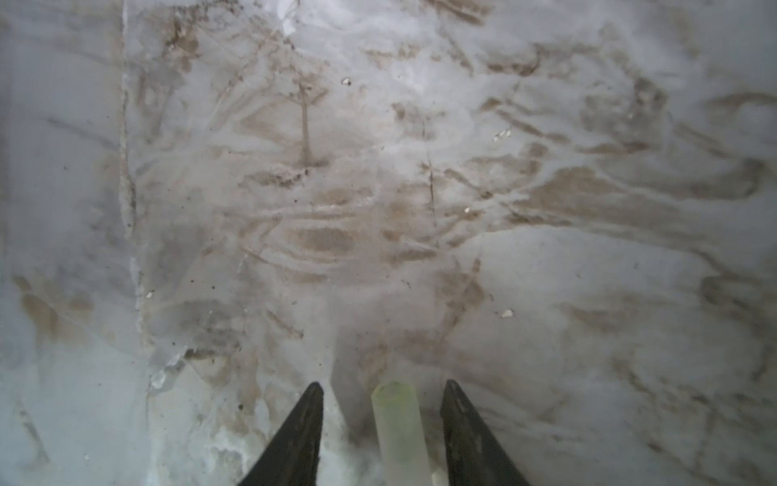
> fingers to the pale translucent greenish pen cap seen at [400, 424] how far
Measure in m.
0.012
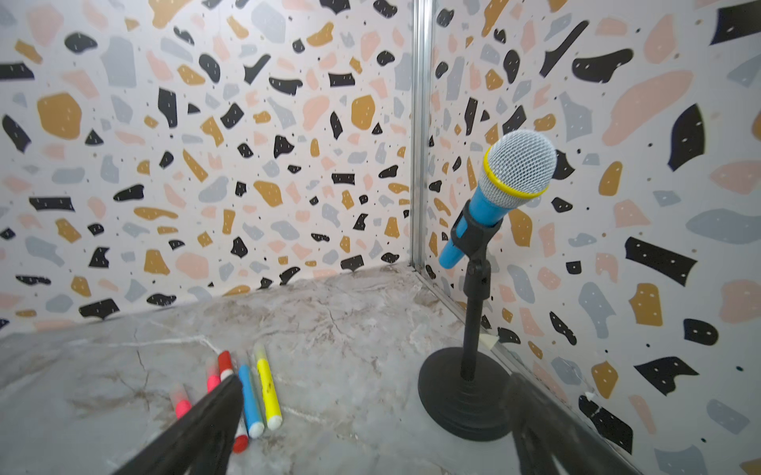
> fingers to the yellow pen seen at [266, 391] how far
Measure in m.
0.284
